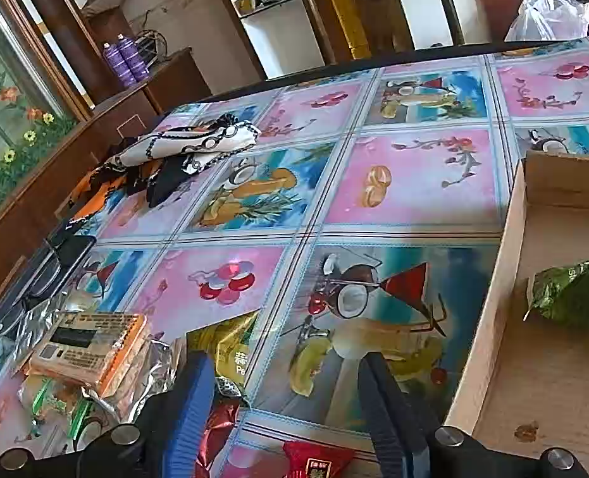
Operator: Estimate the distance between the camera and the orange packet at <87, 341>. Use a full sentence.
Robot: In camera coordinates, the orange packet at <87, 341> has a depth of 23.2 cm.
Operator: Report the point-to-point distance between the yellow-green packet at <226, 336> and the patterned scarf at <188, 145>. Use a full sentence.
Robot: The distance of the yellow-green packet at <226, 336> from the patterned scarf at <188, 145> is about 28.6 cm.
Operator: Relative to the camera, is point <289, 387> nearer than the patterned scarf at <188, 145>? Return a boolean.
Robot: true
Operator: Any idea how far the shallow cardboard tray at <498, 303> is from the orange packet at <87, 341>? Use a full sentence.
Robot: As the crow flies, the shallow cardboard tray at <498, 303> to the orange packet at <87, 341> is 25.1 cm.
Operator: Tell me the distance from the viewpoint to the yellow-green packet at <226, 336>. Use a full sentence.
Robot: Measured from the camera, the yellow-green packet at <226, 336> is 21.2 cm away.
